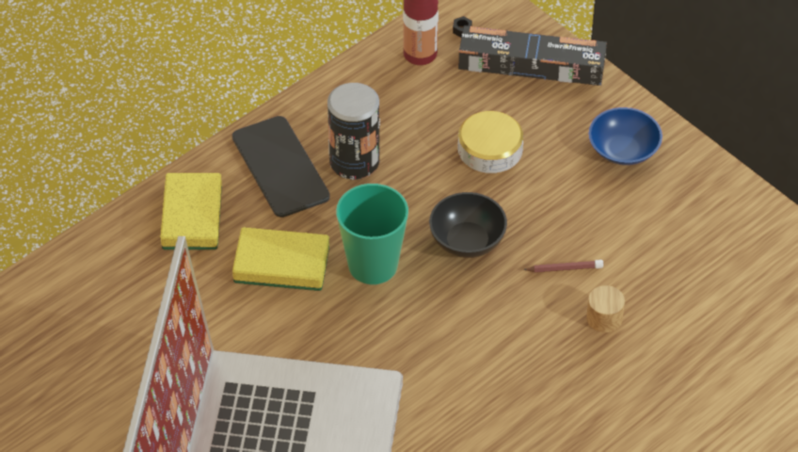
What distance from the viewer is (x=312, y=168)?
3.087 metres

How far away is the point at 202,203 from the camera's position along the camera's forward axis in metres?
3.027

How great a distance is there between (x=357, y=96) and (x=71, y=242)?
40.9 centimetres

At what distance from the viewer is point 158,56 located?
444.8 cm

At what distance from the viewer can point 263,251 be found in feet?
9.766

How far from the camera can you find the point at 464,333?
2927mm

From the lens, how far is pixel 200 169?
309.6 centimetres

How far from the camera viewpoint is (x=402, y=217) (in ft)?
9.636

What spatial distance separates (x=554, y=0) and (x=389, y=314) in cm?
171.4

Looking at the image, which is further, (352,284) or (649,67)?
(649,67)

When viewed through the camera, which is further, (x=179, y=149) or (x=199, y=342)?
(x=179, y=149)

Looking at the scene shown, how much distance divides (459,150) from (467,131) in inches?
1.05

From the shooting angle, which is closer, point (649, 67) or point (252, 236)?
point (252, 236)

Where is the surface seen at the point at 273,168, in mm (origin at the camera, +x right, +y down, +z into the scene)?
(-164, -75, 3087)

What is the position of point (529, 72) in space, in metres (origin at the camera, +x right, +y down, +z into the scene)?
(0.176, -0.207, 3.191)

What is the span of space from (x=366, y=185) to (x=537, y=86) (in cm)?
36.7

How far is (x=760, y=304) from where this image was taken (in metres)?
2.956
